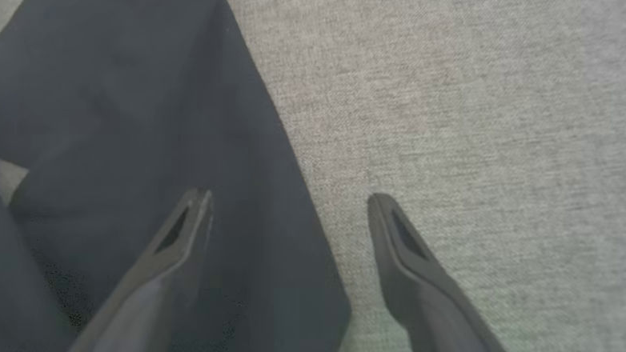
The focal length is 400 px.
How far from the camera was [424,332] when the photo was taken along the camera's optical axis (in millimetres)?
75

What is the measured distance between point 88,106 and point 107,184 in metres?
0.035

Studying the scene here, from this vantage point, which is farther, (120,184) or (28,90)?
(28,90)

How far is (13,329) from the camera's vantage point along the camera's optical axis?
104mm

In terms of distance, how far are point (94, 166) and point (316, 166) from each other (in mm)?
74

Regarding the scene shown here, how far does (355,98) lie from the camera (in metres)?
0.133

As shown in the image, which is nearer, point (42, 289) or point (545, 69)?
point (42, 289)

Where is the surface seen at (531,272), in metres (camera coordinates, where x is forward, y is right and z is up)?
(0.108, 0.057, -0.025)

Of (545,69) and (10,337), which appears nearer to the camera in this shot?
(10,337)

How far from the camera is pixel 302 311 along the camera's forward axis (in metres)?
0.106

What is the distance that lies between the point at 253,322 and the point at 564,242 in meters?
0.085

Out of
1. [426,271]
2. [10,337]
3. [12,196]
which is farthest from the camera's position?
[12,196]

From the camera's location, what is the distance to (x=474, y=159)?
12.1 cm

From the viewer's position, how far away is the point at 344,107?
132 millimetres

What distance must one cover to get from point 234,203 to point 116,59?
75 millimetres

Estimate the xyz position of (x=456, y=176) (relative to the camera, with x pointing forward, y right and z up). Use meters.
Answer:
(0.120, 0.042, 0.000)

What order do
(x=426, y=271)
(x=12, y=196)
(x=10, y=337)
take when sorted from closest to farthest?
(x=426, y=271)
(x=10, y=337)
(x=12, y=196)

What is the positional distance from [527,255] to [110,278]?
11.7 centimetres

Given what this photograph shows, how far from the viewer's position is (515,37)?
0.137 m

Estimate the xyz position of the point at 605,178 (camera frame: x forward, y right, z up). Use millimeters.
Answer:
(116, 81, -1)

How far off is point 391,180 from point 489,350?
6.1 cm

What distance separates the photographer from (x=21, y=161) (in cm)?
13.2

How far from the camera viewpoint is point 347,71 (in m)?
0.138
